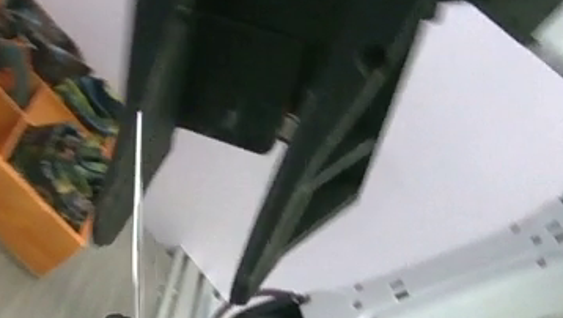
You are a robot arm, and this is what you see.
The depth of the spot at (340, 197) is 25.3 cm.
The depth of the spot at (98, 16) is 70.3 cm.
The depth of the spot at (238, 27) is 24.2 cm.
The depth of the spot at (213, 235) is 79.8 cm.
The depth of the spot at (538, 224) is 48.6 cm.
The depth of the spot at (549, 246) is 46.8 cm.
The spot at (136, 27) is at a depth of 21.5 cm.
